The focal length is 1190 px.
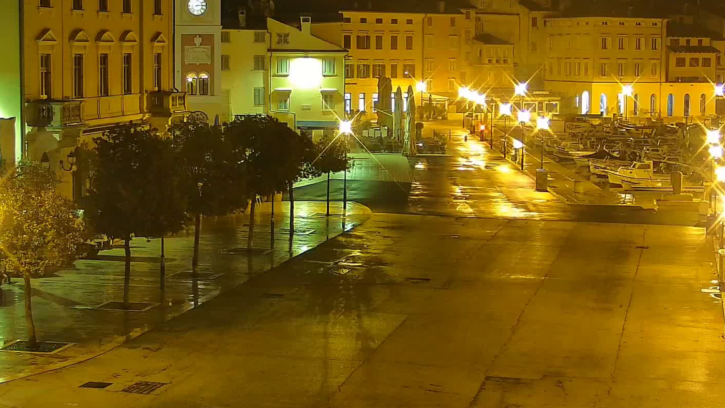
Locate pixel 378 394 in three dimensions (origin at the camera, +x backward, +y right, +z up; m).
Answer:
(-17.88, 0.25, -2.88)

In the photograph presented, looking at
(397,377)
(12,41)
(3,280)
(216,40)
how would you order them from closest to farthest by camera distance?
(397,377)
(3,280)
(12,41)
(216,40)

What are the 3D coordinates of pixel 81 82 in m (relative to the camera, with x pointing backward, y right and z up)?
(-34.98, -8.19, 3.54)

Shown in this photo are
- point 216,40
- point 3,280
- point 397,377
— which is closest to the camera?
point 397,377

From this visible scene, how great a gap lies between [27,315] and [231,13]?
192 feet

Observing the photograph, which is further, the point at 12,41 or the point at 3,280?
the point at 12,41

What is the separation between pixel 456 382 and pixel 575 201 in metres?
27.9

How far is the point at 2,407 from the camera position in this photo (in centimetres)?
1666

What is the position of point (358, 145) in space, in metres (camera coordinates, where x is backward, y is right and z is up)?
(-55.32, -0.18, 2.75)

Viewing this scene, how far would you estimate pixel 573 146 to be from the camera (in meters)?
77.9

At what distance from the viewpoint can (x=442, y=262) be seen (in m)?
31.3

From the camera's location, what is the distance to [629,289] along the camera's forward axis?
27.5 metres

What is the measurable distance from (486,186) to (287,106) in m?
27.4

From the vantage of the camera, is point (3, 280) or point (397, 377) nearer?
point (397, 377)

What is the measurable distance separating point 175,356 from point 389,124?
46302 millimetres

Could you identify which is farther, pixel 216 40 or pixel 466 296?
pixel 216 40

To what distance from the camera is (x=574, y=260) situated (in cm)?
3182

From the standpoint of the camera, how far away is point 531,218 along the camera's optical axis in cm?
4070

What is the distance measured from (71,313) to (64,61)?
12.5m

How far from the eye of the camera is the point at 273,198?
3558 cm

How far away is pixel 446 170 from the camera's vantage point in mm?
56048

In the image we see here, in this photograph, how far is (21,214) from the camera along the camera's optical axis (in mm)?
20160

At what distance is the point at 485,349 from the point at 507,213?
2103 centimetres
